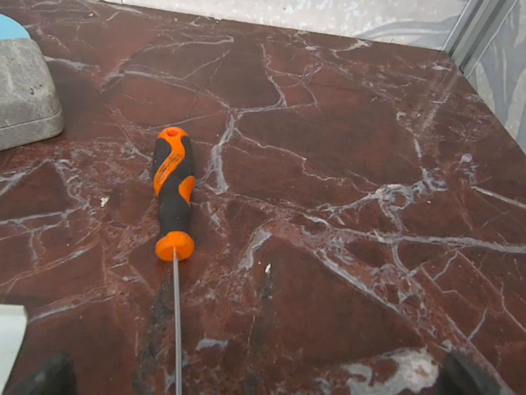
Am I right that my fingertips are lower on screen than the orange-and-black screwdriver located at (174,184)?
Yes
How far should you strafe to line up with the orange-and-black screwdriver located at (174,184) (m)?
Left: 0.042 m
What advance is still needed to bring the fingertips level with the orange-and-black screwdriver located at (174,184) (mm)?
About 122 mm
